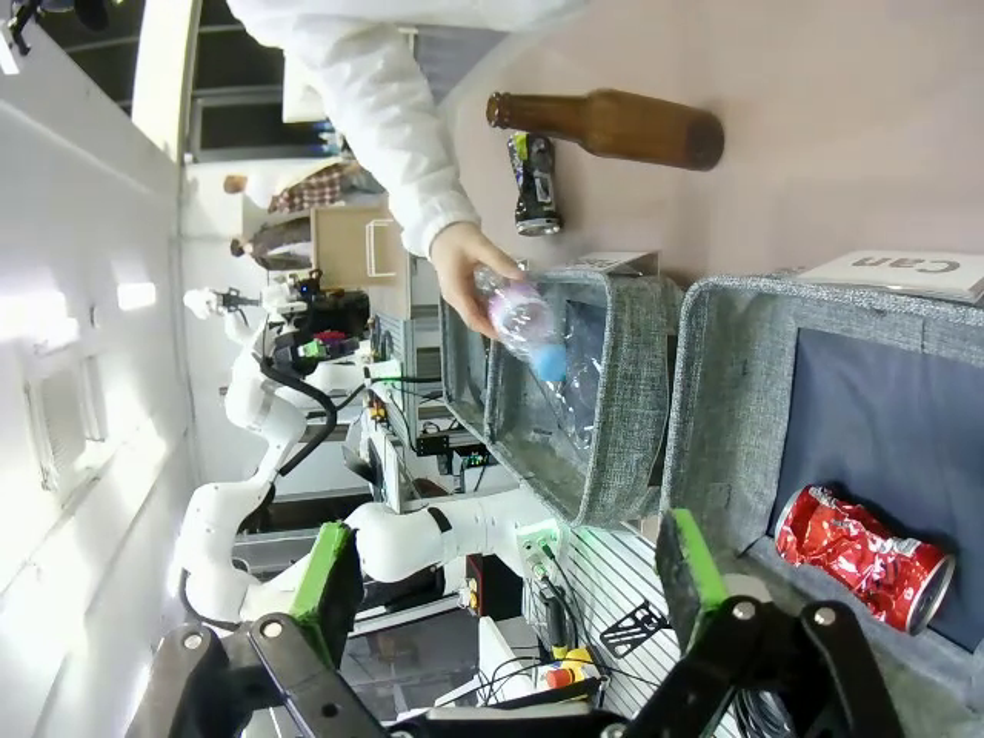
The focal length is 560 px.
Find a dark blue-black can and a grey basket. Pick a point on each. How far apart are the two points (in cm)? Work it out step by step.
Dark blue-black can: pixel (537, 182), depth: about 66.4 cm
Grey basket: pixel (711, 385), depth: about 37.3 cm
Gap in the image plane: about 26.8 cm
Depth gap = 66.4 - 37.3 = 29.1 cm
Distance = sqrt(gap in the image plane^2 + depth gap^2) = sqrt(26.8^2 + 29.1^2) = 39.6 cm
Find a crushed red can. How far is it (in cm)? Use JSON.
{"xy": [861, 552], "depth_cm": 26.9}
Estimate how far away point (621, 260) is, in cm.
50.5
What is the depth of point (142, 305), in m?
3.698
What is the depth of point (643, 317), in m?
0.429
